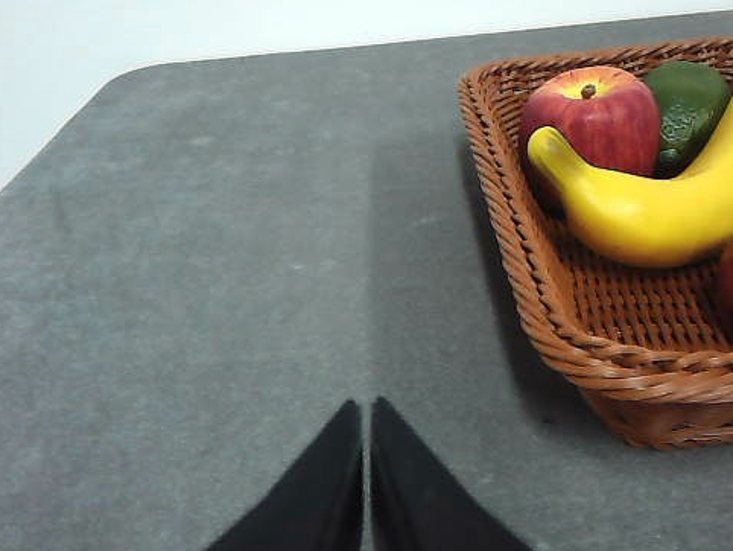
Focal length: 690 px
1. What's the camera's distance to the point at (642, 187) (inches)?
11.6
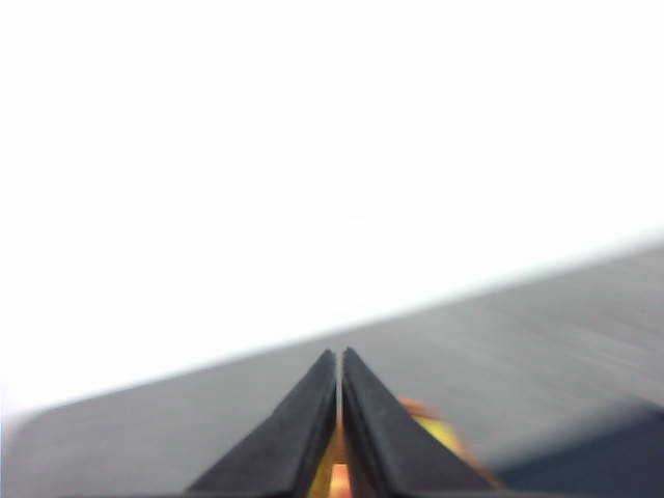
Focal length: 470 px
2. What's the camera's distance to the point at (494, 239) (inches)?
33.5
